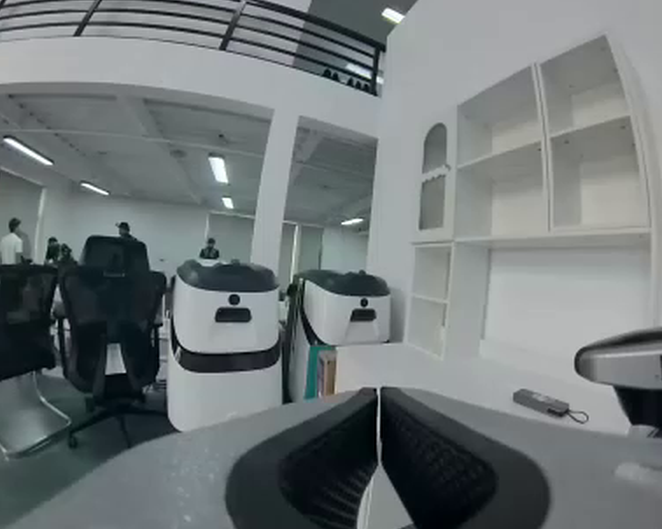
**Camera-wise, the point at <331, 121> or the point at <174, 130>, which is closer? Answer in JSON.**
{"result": "point at <331, 121>"}

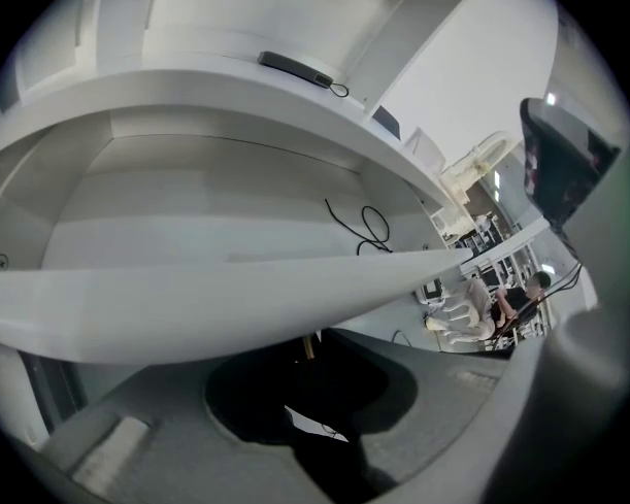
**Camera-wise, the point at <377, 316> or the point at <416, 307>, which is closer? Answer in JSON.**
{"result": "point at <377, 316>"}

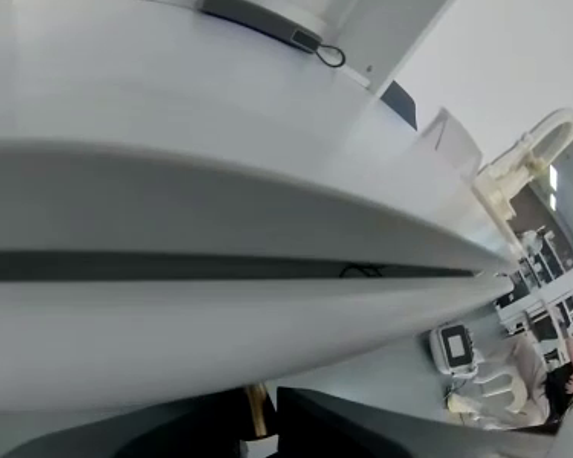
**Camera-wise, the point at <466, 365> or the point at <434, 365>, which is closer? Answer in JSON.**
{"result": "point at <466, 365>"}

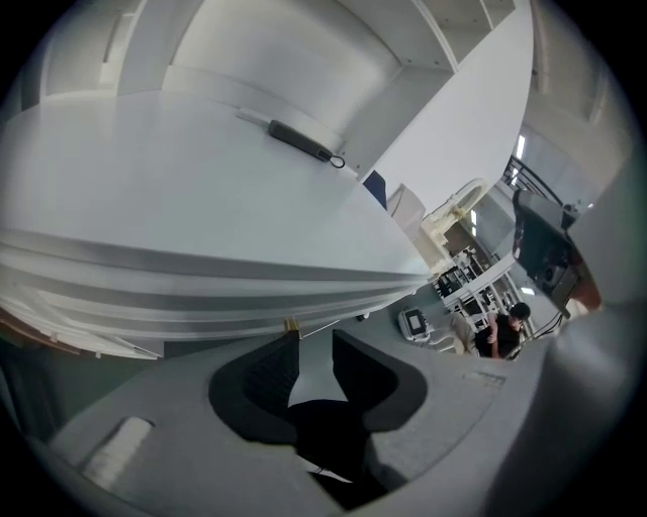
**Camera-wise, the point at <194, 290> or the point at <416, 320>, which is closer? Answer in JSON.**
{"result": "point at <194, 290>"}

